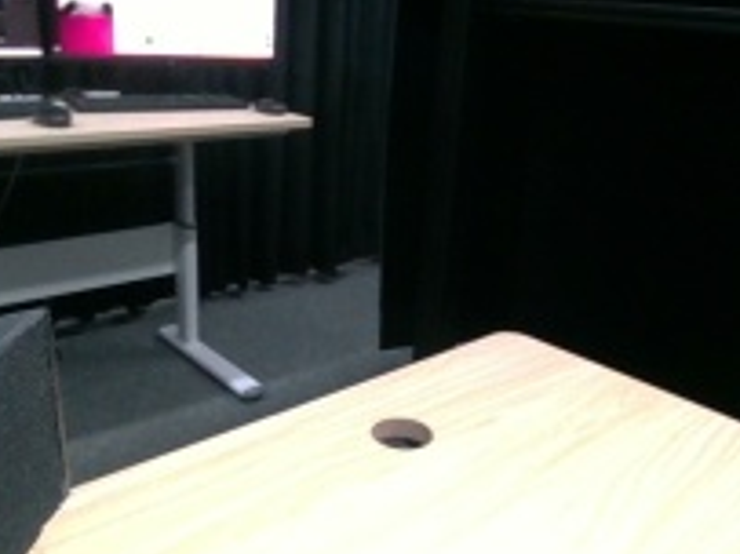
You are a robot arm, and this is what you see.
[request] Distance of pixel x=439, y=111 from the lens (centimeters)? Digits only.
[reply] 182.0
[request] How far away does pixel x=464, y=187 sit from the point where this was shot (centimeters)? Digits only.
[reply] 182.9
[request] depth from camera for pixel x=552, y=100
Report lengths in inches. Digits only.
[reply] 69.0
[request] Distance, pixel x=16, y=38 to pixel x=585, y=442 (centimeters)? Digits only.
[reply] 174.3
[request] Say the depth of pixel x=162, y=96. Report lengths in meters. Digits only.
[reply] 2.120
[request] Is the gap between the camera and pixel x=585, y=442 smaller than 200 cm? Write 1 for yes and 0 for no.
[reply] 1
